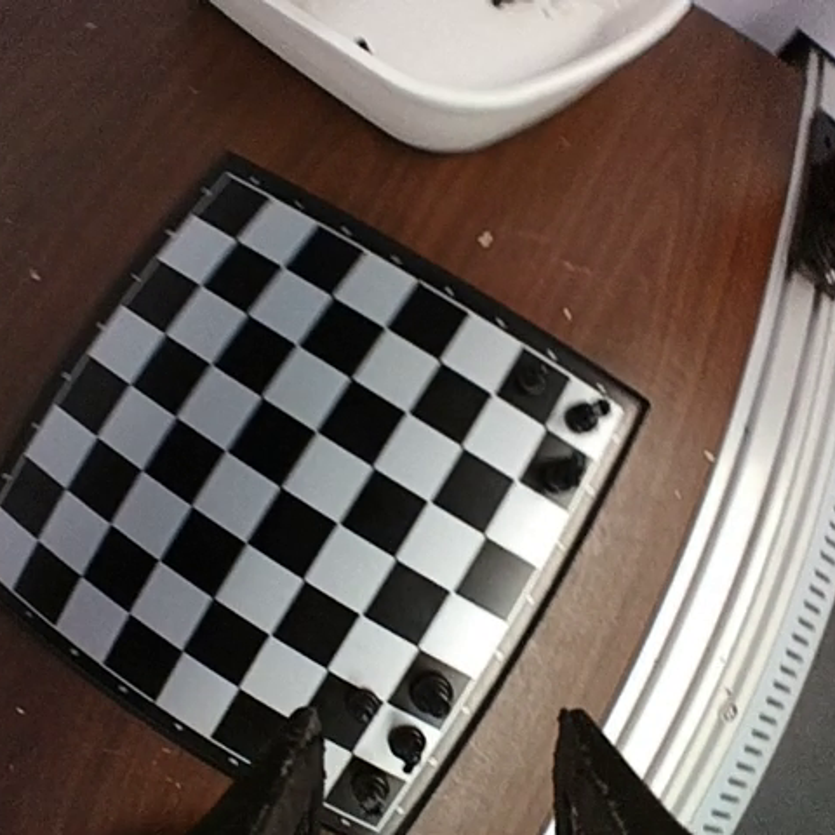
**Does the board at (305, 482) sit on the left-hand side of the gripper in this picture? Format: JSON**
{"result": true}

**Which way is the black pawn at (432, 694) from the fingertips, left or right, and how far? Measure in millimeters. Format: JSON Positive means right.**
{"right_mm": -4}

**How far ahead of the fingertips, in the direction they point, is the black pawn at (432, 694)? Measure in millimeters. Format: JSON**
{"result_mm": 124}

